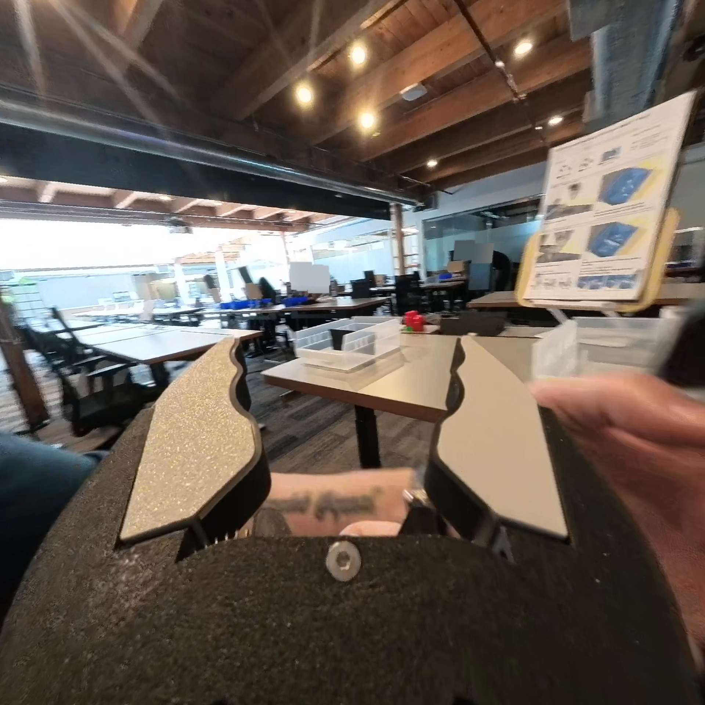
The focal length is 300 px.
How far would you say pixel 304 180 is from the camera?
16.124 ft

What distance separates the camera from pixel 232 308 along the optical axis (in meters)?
4.844

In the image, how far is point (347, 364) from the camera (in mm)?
812

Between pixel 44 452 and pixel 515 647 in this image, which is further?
pixel 44 452

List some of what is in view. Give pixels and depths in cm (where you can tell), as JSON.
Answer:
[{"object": "clear plastic divided tray", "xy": [354, 339]}, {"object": "clear plastic container", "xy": [595, 343]}, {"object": "grey worktop", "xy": [397, 385], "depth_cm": 66.8}, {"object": "stand", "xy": [606, 213], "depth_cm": 74.0}]

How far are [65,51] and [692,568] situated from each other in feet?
15.501

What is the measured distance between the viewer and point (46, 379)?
4.246 meters

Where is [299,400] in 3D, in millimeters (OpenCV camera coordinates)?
(-498, 449, 2795)

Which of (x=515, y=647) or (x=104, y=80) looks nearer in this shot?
(x=515, y=647)

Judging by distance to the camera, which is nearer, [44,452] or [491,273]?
[44,452]

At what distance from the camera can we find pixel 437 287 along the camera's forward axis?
473.7 cm

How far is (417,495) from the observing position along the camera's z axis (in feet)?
0.779

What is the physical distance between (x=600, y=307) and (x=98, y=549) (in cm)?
96.4

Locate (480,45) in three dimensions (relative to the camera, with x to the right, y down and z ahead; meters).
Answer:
(1.252, -3.002, 2.894)

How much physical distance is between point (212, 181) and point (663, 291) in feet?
16.768

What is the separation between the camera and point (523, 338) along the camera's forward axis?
0.945 meters

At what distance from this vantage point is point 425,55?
3190 millimetres

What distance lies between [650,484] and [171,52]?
461.2 cm
